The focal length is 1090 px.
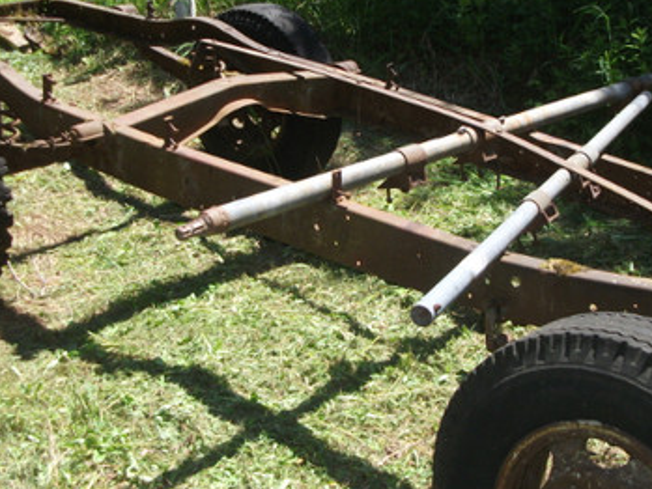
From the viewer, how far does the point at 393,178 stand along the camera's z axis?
369 cm

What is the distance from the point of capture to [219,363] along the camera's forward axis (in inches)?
169

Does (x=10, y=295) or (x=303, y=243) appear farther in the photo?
(x=10, y=295)

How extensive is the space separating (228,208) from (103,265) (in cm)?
238

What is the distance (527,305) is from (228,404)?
4.40 feet

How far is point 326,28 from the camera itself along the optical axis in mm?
7646

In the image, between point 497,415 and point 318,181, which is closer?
point 497,415

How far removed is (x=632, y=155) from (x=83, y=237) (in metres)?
3.01

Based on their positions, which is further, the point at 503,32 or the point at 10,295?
the point at 503,32

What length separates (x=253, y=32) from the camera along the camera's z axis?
5.69m

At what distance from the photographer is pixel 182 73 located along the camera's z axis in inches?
215

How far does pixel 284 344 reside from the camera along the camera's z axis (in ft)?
14.5

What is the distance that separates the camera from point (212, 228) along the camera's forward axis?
2.87m

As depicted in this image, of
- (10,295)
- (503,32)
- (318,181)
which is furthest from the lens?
(503,32)

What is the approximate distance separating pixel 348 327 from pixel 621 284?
175 cm

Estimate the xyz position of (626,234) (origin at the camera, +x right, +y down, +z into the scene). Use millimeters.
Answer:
(1496, -51, 5352)

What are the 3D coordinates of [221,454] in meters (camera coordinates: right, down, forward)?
(-0.35, 0.71, 3.71)

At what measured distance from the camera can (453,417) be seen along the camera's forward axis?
2.79 metres

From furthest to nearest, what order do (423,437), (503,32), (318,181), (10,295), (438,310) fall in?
(503,32) → (10,295) → (423,437) → (318,181) → (438,310)

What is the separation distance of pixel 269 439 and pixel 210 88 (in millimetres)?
1517

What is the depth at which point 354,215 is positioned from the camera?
3469mm

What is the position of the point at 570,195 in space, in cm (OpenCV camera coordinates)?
(86, -17, 378)

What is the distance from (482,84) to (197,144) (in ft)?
6.13
